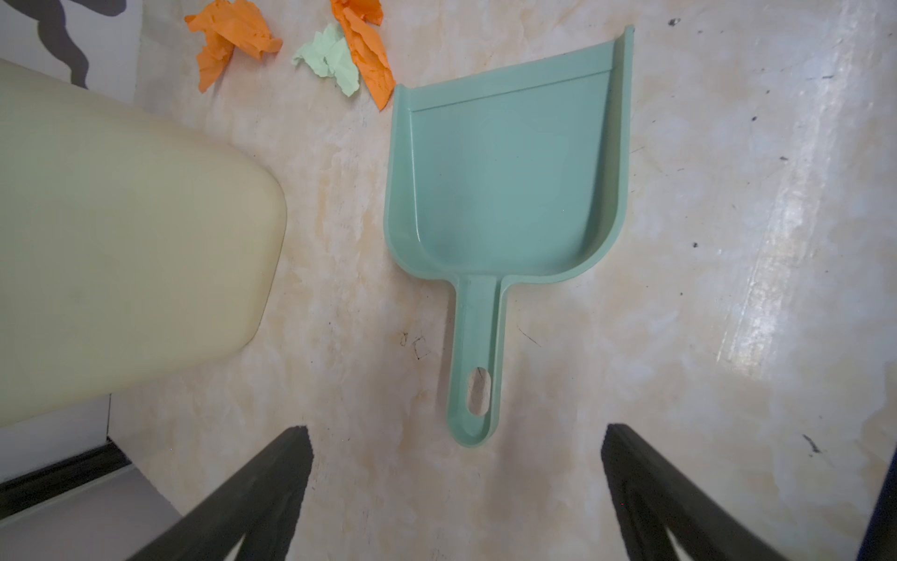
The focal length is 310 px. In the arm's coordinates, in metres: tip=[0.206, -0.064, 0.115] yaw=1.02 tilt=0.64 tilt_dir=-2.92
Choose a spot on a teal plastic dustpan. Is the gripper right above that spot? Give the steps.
Teal plastic dustpan: at (509, 153)
Where the gripper would land: (534, 351)
Gap right in the picture ≈ -0.016 m
Gap up in the picture ≈ 0.116 m
Picture right, in the arm's axes = (cos(yaw), sin(yaw)) = (cos(1.02), sin(1.02)) = (0.523, 0.852)
Picture up, in the arm's axes = (-sin(yaw), cos(yaw)) = (-0.852, 0.523)
Move = gap right × picture right + gap up × picture up = -0.016 × (0.523, 0.852) + 0.116 × (-0.852, 0.523) = (-0.107, 0.047) m
Target = tip + move = (0.206, -0.064) + (-0.107, 0.047) = (0.099, -0.017) m
Distance to move = √((-0.107)² + 0.047²) = 0.117 m
Lined up (within 0.02 m)? 0.117 ≥ 0.02, so no
